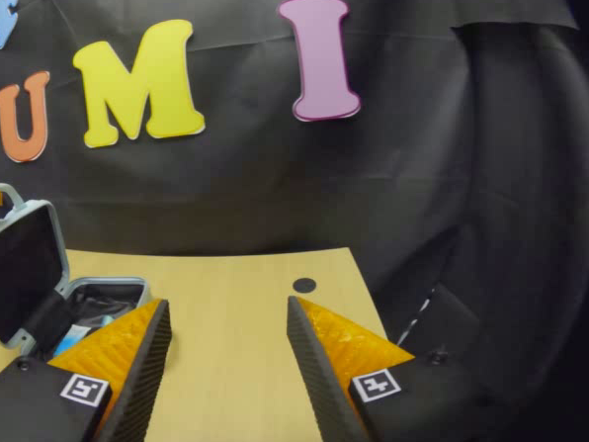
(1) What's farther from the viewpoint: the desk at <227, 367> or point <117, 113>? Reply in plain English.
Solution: Point <117, 113> is deeper.
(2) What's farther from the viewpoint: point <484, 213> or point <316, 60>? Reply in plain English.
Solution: Point <484, 213> is deeper.
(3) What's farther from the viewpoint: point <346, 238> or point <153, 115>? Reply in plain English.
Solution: Point <346, 238> is deeper.
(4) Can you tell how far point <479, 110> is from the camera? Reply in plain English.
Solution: About 80.0 cm.
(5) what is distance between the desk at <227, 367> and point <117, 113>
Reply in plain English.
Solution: About 74.8 cm apart.
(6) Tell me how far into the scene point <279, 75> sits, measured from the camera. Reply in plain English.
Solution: Maybe 70.9 cm.
